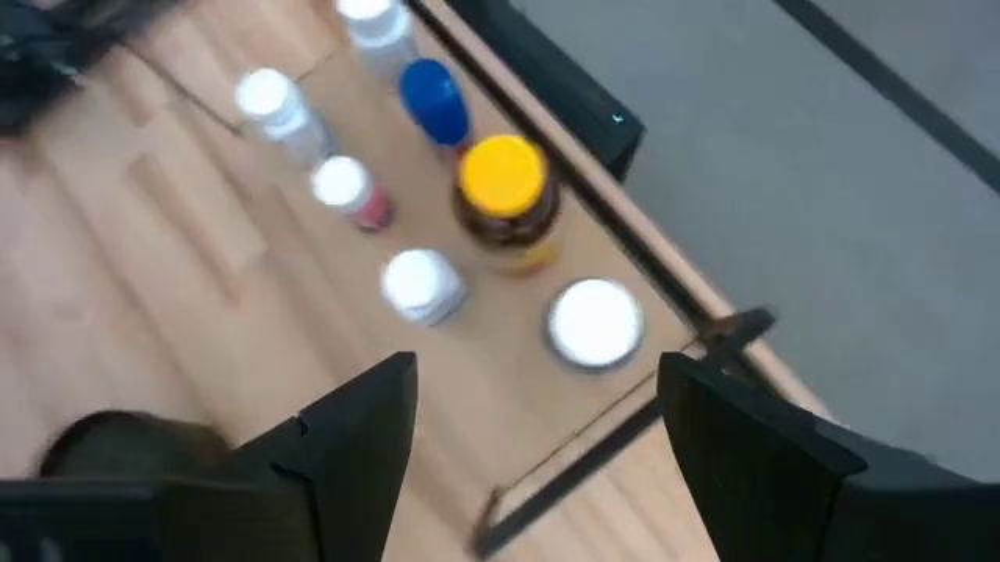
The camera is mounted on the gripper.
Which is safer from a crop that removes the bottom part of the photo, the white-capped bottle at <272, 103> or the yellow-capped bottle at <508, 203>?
the white-capped bottle
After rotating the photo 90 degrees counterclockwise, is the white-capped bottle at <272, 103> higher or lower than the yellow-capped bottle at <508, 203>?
lower
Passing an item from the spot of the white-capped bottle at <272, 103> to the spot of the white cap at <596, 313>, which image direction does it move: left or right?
right
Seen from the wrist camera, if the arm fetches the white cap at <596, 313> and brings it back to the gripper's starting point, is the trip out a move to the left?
no
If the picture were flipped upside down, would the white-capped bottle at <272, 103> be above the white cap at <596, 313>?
no
